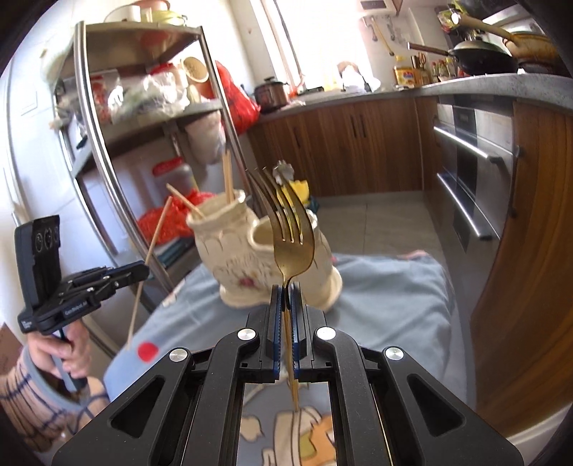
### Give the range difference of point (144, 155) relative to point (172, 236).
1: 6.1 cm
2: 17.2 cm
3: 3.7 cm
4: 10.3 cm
2

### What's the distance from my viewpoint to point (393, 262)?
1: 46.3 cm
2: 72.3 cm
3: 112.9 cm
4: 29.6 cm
4

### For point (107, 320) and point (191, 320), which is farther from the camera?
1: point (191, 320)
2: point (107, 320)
2

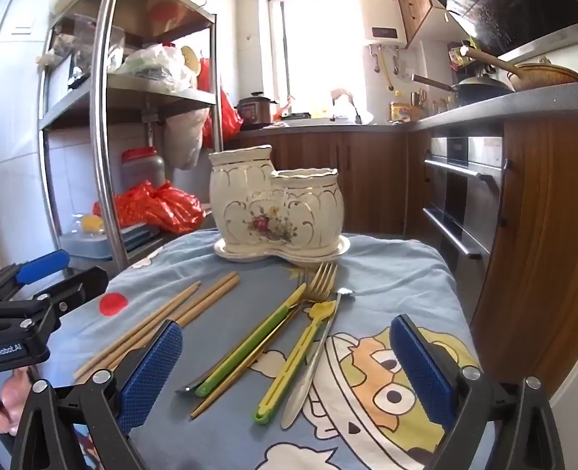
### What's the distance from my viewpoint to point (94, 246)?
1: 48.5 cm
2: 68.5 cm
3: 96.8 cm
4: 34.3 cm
1

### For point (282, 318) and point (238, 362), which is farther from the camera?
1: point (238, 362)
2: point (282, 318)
2

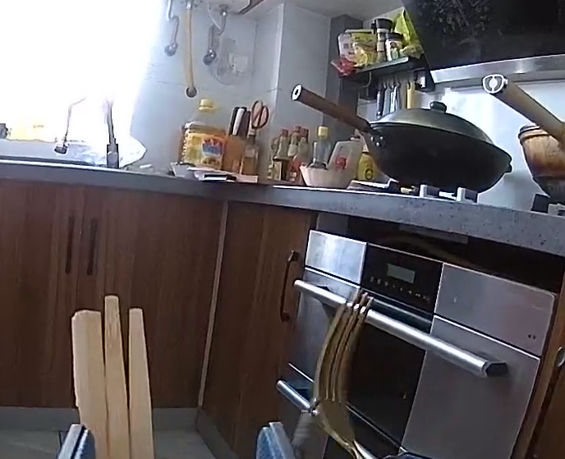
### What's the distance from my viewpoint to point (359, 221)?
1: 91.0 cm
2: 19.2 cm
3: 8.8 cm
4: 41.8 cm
1

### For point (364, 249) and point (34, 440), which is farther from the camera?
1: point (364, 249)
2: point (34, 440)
2

